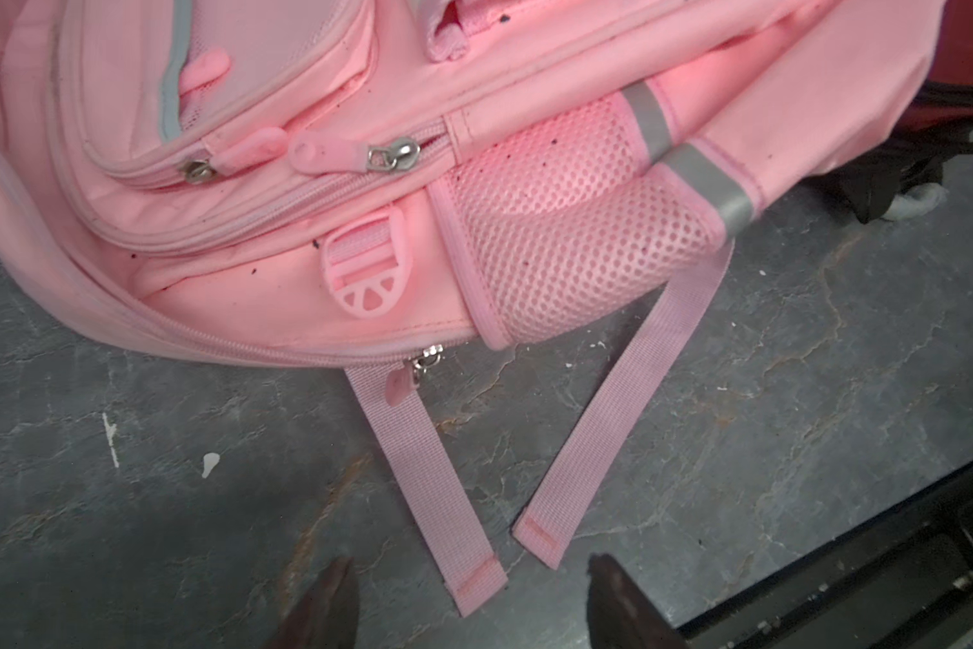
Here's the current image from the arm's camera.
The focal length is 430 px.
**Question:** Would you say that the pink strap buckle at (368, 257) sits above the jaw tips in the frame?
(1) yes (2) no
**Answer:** 1

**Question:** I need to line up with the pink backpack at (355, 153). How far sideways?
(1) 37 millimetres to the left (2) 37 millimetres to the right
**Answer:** 1

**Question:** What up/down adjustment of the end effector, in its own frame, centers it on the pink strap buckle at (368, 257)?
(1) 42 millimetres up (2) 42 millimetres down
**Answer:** 1

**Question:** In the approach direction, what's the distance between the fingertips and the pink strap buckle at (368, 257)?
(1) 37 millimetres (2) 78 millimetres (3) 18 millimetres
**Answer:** 2

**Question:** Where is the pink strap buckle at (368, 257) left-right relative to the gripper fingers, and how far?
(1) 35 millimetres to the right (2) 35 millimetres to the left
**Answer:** 2

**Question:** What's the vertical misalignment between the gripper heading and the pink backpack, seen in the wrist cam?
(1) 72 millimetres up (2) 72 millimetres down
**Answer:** 1

